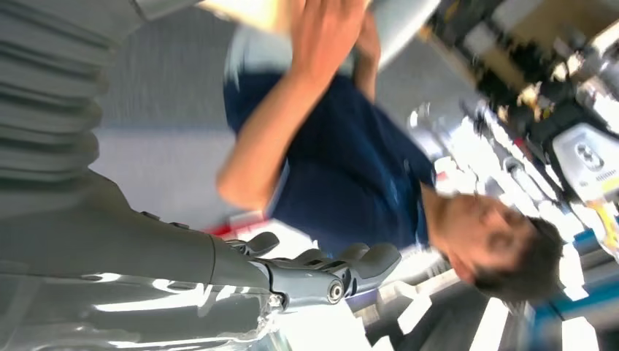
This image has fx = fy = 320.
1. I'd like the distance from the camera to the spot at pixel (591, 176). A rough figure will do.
1.5m
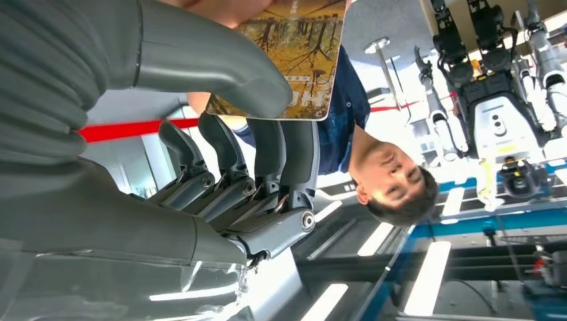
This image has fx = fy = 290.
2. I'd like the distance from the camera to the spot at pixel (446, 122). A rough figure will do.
1.8m
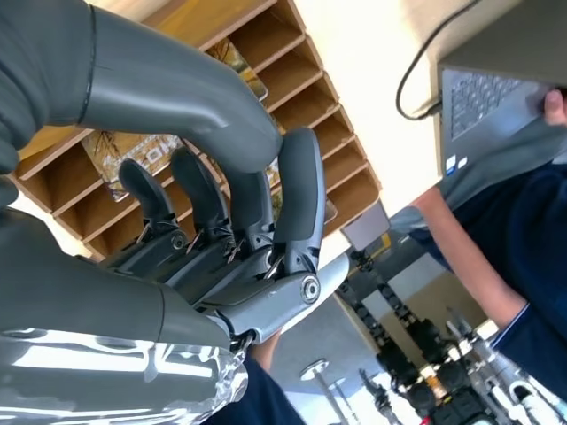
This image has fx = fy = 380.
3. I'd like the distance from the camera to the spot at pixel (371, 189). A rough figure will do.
0.3m
